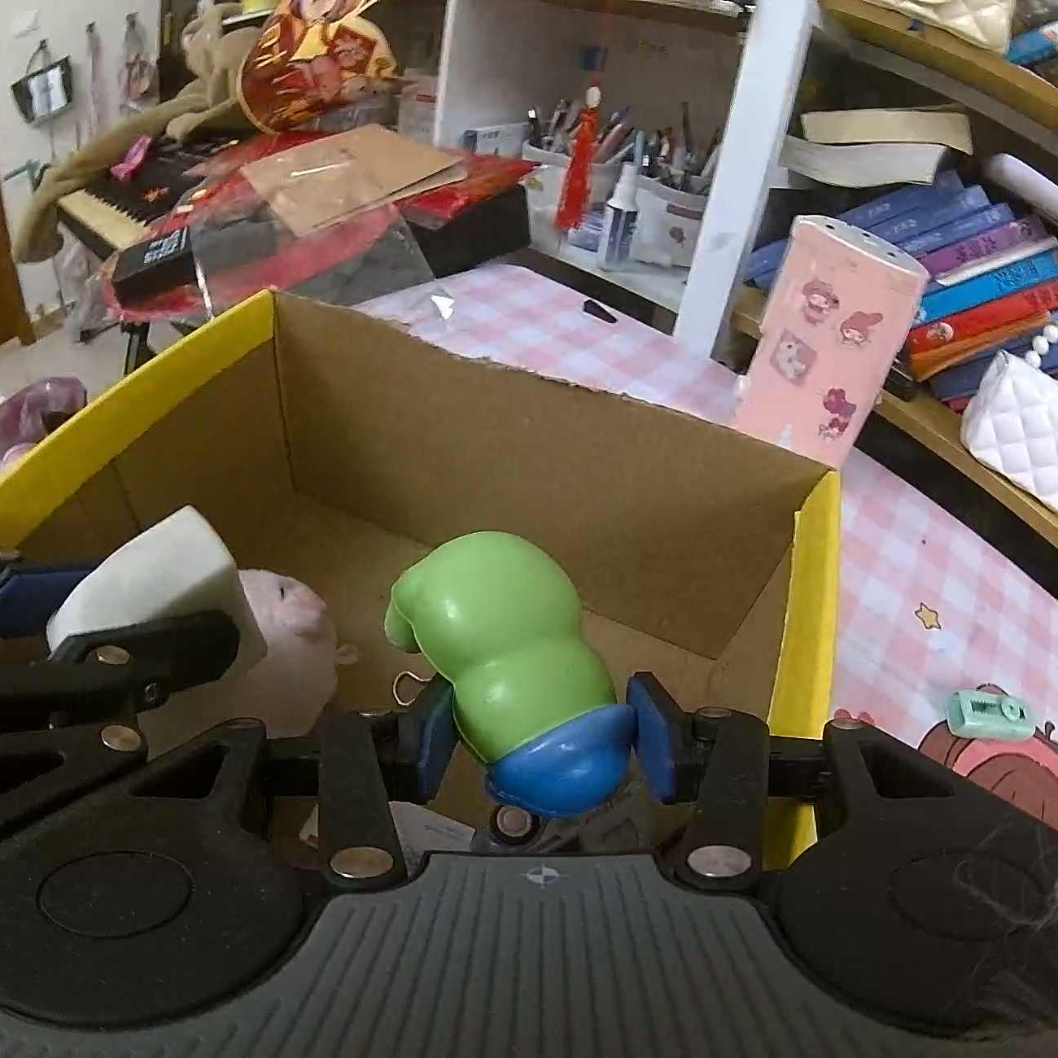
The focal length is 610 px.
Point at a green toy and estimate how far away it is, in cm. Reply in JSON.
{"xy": [490, 611], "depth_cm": 13.2}
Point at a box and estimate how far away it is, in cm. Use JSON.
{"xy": [337, 446], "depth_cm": 26.4}
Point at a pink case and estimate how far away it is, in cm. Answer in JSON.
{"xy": [843, 303], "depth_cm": 28.3}
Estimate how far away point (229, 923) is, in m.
0.043
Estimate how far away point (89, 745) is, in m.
0.067
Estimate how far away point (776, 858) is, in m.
0.097
